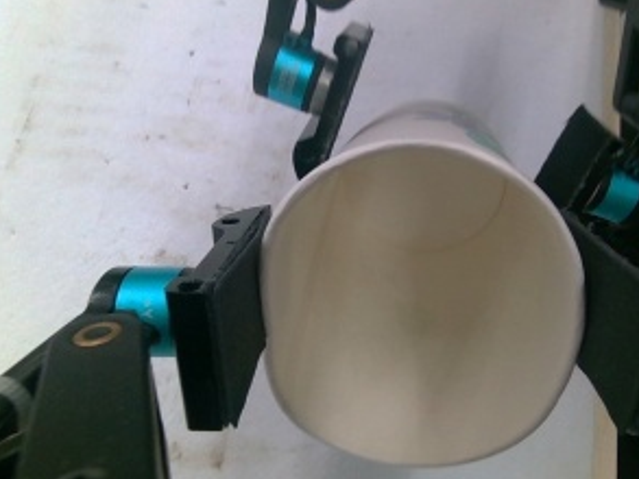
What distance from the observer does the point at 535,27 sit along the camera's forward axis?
8.93 inches

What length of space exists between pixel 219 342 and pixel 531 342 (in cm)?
5.9

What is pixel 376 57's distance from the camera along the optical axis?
227mm

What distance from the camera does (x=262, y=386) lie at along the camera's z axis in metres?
0.188

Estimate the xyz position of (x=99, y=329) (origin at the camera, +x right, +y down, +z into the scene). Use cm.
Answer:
(-3.3, 1.4, 7.5)

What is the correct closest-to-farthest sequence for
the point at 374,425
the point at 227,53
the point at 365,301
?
the point at 374,425 < the point at 365,301 < the point at 227,53

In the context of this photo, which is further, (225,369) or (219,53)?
(219,53)

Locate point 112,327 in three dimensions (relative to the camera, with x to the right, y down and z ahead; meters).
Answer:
(-0.031, 0.013, 0.075)

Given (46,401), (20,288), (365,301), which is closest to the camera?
(46,401)

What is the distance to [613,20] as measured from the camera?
225 mm

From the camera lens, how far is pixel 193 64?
232mm

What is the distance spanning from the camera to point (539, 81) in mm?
218

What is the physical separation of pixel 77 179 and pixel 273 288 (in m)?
0.161

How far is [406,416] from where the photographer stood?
97 millimetres

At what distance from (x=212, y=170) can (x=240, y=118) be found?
0.093 ft

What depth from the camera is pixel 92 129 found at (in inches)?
8.87

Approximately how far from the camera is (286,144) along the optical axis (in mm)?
216

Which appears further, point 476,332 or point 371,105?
point 371,105

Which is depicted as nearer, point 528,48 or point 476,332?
point 476,332

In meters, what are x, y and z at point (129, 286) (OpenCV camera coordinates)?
(-0.033, 0.008, 0.086)

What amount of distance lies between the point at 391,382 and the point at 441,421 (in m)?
0.013

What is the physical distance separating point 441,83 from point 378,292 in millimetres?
137

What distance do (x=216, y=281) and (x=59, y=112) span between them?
0.195 m
